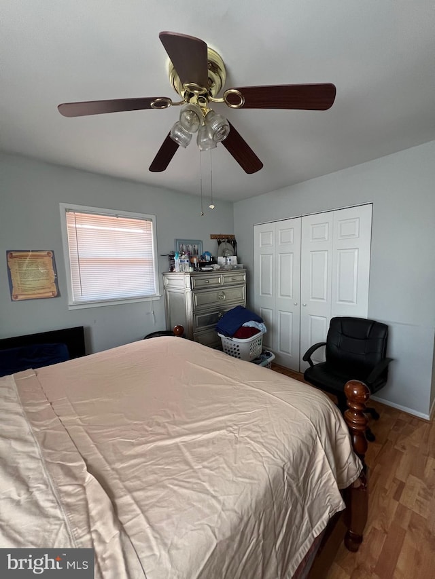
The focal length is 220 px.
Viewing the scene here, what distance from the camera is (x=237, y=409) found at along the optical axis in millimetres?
1040

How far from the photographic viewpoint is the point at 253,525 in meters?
0.66

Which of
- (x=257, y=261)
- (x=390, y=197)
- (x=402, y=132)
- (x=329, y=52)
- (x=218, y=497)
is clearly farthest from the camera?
(x=257, y=261)

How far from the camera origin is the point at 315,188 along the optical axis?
2744mm

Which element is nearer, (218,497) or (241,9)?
(218,497)

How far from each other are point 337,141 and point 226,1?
1417 mm

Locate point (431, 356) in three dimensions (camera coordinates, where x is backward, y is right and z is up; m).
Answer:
(-2.06, 1.96, -0.62)

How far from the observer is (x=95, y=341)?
2529mm

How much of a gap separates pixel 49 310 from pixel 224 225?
2.61 m

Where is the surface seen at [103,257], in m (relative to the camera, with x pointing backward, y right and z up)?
(-2.59, -1.31, 0.37)

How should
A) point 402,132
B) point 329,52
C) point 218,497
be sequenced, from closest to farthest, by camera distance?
point 218,497
point 329,52
point 402,132

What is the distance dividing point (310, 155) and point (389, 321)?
1826 millimetres

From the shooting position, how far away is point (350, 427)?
1.10 meters

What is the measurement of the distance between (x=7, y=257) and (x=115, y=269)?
0.95m

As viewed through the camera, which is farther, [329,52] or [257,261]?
[257,261]

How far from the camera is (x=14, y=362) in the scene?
6.52 ft

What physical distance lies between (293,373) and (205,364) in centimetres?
208

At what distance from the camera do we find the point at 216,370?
1428 mm

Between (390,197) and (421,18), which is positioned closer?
(421,18)

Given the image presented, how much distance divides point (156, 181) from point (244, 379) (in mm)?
2447

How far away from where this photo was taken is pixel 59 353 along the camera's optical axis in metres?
2.19

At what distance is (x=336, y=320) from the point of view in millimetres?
2506

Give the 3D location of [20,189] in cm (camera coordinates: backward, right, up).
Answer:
(-207, -181, 92)
